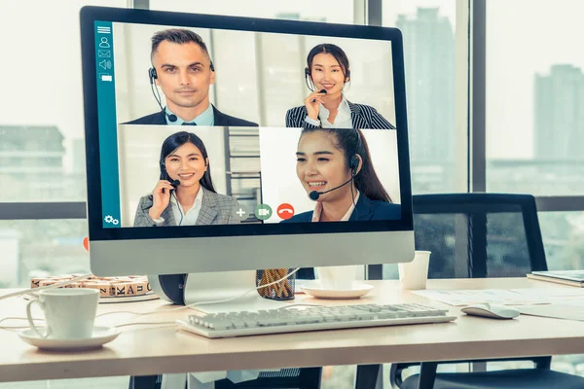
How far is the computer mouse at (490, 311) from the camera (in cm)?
240.1
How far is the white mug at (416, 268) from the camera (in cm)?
278.9
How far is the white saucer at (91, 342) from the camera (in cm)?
215.3
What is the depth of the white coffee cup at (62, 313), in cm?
216.9
